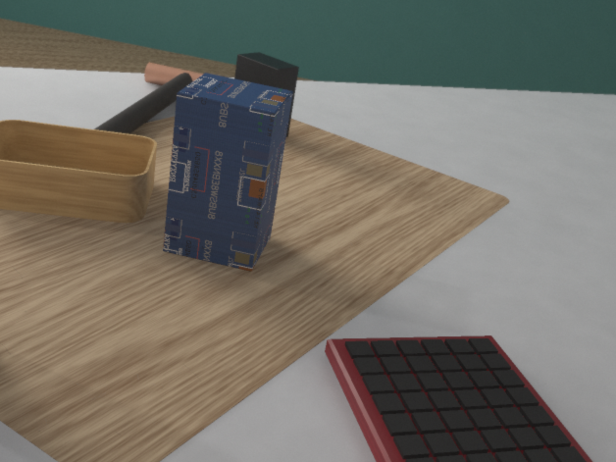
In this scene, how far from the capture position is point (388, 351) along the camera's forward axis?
0.522m

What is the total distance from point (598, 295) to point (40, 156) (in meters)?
0.535

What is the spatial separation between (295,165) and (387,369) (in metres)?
0.397

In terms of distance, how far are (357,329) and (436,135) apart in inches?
21.03

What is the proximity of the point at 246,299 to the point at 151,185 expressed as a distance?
0.191m

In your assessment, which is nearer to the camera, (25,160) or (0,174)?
(0,174)

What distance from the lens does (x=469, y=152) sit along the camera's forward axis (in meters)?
1.006

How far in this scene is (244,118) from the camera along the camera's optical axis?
574mm

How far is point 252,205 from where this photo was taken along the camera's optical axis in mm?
601

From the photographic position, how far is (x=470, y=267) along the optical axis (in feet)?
2.292

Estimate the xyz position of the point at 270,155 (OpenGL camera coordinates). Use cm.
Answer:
(-2.9, 5.8, -58.9)

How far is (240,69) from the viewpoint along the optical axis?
0.912m

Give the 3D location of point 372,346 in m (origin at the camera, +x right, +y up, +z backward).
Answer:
(0.044, -0.080, -0.529)

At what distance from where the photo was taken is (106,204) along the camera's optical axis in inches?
25.94

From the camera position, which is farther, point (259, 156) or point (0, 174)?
point (0, 174)

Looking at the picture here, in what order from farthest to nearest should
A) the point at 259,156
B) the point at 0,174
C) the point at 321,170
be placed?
1. the point at 321,170
2. the point at 0,174
3. the point at 259,156

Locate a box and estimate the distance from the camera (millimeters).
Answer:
[225, 170], 593 millimeters

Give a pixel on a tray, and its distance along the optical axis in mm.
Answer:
(68, 183), 649 mm

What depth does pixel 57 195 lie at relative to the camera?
2.141 feet
